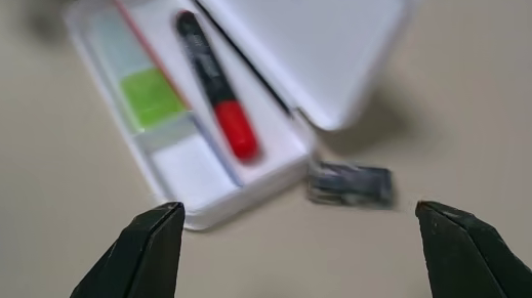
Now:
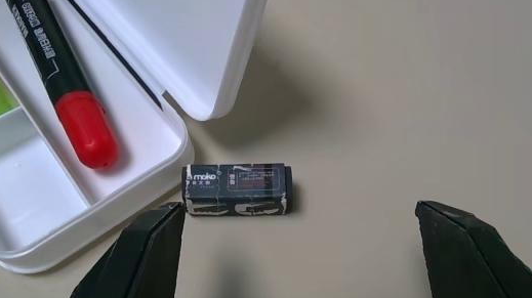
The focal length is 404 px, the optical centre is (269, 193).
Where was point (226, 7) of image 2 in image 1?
[361, 49]
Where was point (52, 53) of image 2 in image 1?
[217, 73]
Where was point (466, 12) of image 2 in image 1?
out of view
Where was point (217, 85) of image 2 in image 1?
[345, 104]
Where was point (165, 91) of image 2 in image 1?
[297, 107]
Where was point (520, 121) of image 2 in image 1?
out of view
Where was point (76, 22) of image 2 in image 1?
[226, 50]
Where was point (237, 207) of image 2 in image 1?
[348, 198]
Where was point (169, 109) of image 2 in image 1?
[299, 120]
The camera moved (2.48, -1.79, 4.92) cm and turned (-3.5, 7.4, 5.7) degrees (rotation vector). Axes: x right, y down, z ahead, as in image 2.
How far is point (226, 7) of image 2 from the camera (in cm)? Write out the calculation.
Same point in image 1: (361, 49)
Lens distortion: small
With the camera's turn undone = (361, 49) rotated by (3.5, -7.4, -5.7) degrees = (293, 18)
Disparity in x = 293 - 226 = 67 px
Pixels from centre = 293 - 269 = 24 px
Depth = (focal length * move right - pixels from centre * move ahead) / disparity = (404 * 2.48 - 24 * 4.92) / 67 = (1001.92 - 118.08) / 67 = 883.84 / 67 = 13.2 cm
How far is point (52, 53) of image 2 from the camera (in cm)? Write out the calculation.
Same point in image 1: (217, 73)
Lens distortion: small
With the camera's turn undone = (217, 73) rotated by (3.5, -7.4, -5.7) degrees = (148, 51)
Disparity in x = 148 - 52 = 96 px
Pixels from centre = 148 - 269 = -121 px
Depth = (focal length * move right - pixels from centre * move ahead) / disparity = (404 * 2.48 - (-121) * 4.92) / 96 = (1001.92 - (-595.32)) / 96 = 1597.24 / 96 = 16.6 cm
